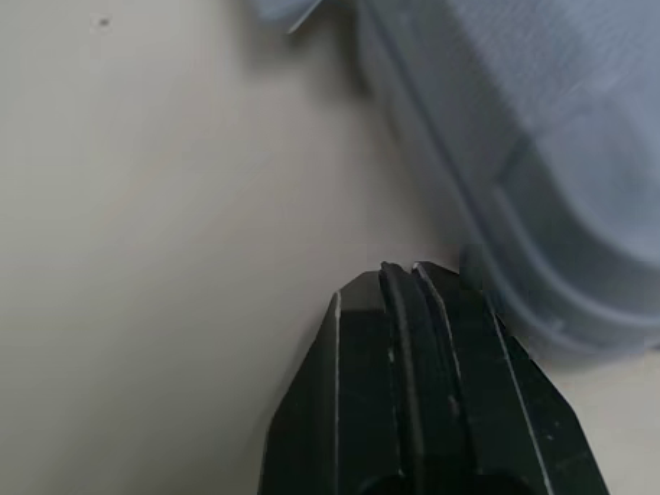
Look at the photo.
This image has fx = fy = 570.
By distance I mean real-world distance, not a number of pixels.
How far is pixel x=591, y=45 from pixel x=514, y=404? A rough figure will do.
Approximately 40 mm.
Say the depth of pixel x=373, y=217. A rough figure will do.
Approximately 104 mm.
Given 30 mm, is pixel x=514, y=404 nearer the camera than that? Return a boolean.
False
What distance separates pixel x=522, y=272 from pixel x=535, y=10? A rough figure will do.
Approximately 30 mm.
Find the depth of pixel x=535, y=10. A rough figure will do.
Approximately 61 mm.
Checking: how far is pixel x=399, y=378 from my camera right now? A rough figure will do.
Approximately 63 mm.
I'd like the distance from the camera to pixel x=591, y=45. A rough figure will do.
Approximately 58 mm.
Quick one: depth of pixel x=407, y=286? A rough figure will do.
Approximately 75 mm.
